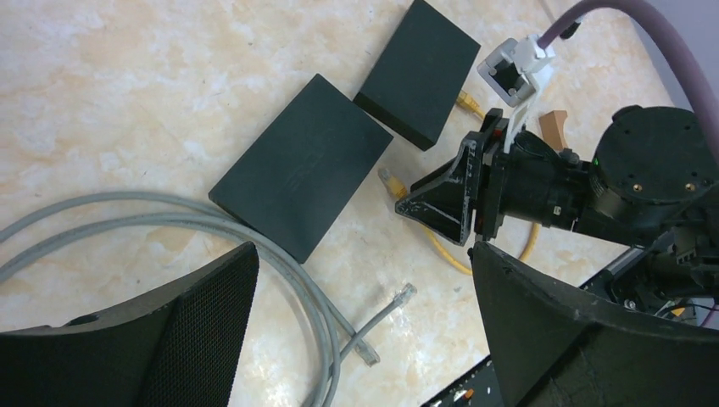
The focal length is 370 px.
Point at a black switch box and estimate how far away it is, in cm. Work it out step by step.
Pixel: (410, 89)
Edges: (383, 51), (457, 96)
Apparent size = sqrt((457 - 383)^2 + (96 - 51)^2) = 87 px
True size ≈ 9.8 cm
Distance from the camera = focal length * true size / apparent size = 370 * 9.8 / 87 = 41.7 cm
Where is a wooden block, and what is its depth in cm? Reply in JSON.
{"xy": [553, 120], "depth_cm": 47.5}
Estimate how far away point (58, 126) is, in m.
0.29
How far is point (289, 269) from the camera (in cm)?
33.4
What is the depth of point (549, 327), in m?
0.09
